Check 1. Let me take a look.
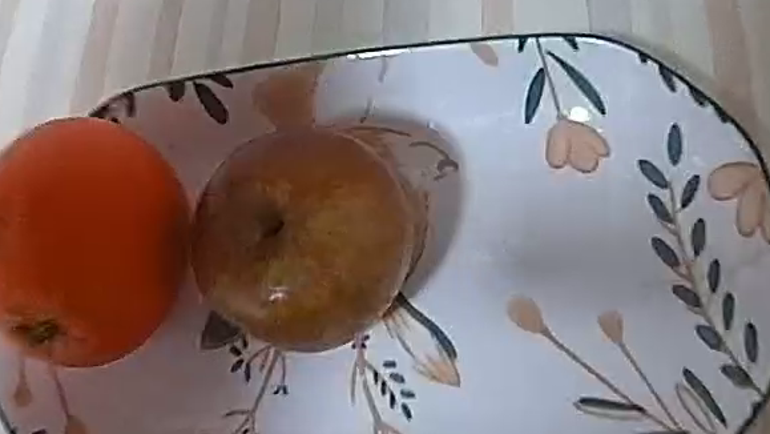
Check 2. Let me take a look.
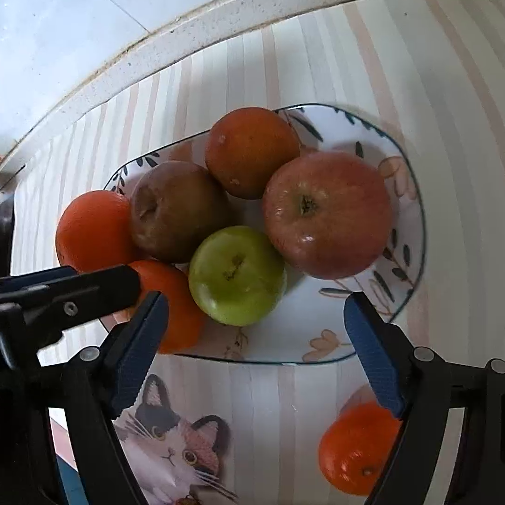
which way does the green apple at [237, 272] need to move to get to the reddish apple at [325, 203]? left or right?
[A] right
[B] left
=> [A] right
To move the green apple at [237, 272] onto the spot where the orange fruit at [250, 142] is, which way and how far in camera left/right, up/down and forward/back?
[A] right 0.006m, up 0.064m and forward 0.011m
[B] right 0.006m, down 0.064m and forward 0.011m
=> [A] right 0.006m, up 0.064m and forward 0.011m
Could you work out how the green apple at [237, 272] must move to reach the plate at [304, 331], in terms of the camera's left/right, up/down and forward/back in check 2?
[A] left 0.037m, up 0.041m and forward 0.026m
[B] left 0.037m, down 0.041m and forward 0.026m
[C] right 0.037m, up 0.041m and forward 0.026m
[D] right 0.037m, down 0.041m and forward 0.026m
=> [D] right 0.037m, down 0.041m and forward 0.026m
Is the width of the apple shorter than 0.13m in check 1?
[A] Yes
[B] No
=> [A] Yes
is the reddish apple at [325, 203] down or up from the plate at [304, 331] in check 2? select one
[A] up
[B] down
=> [A] up
